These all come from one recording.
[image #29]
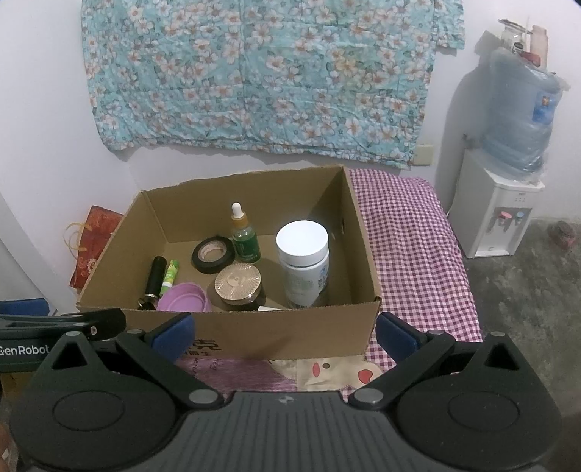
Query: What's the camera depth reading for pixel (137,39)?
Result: roughly 69.3 centimeters
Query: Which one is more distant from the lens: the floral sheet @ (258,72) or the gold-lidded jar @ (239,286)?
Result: the floral sheet
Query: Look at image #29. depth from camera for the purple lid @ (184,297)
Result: roughly 35.8 centimeters
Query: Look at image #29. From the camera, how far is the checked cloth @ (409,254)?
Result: roughly 38.5 centimeters
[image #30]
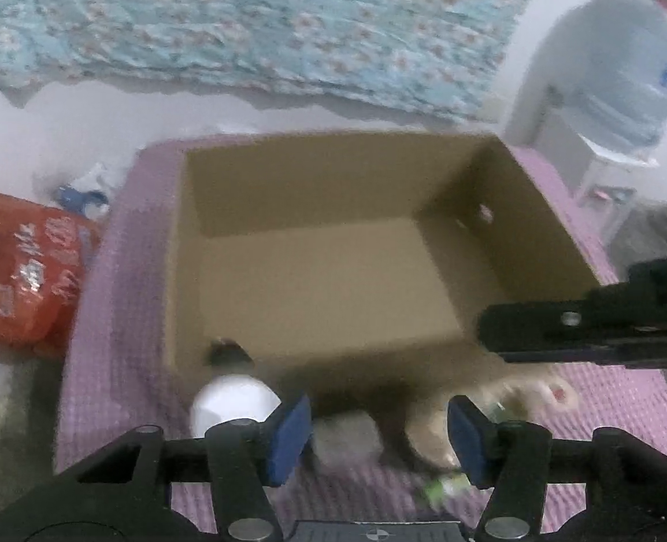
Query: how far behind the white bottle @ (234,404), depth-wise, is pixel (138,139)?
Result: roughly 78.7 centimeters
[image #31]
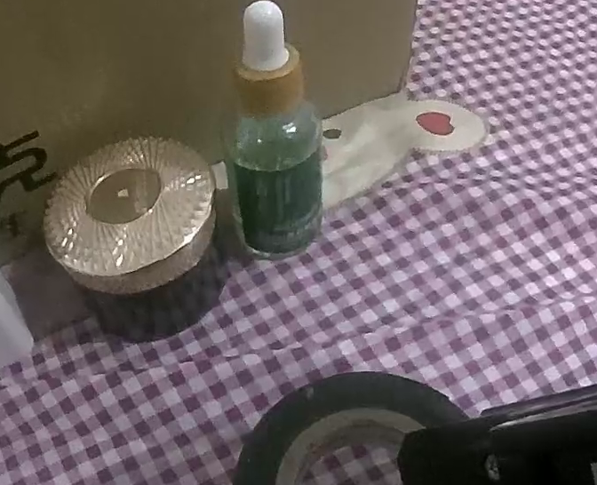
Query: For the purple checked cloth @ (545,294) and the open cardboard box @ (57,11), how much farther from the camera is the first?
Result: roughly 4.5 centimeters
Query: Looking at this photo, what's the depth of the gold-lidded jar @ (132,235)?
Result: roughly 19.7 centimeters
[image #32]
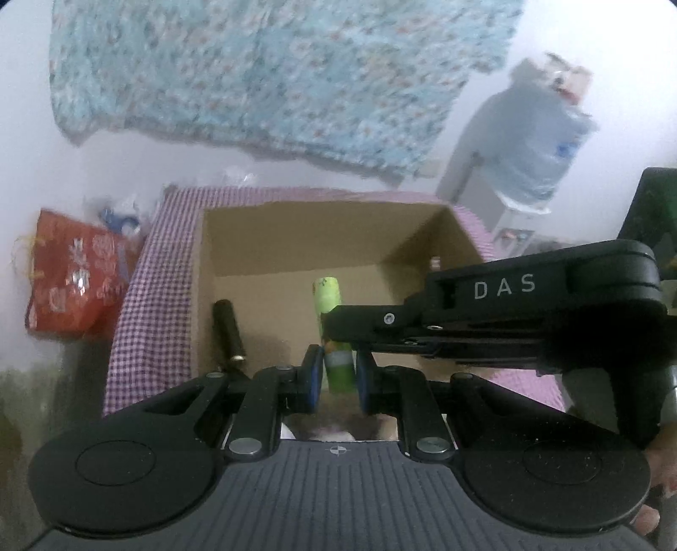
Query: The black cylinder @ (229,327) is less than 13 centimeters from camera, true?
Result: no
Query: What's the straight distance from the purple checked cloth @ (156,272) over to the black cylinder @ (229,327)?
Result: roughly 14.6 centimeters
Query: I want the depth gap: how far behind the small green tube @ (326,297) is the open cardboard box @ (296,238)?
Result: roughly 21.4 centimeters
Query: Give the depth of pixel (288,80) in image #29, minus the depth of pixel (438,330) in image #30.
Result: 42.9 centimeters
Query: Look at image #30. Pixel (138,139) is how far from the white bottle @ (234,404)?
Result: roughly 99.7 centimeters
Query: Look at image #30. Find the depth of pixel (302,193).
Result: roughly 41.6 centimeters
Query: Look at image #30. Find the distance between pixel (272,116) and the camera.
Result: roughly 102.4 centimeters
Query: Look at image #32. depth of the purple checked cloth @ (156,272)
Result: roughly 37.6 centimeters
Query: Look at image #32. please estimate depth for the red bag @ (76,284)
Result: roughly 53.7 centimeters
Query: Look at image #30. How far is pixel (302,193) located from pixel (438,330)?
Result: roughly 18.2 centimeters
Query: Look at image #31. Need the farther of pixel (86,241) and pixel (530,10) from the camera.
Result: pixel (530,10)
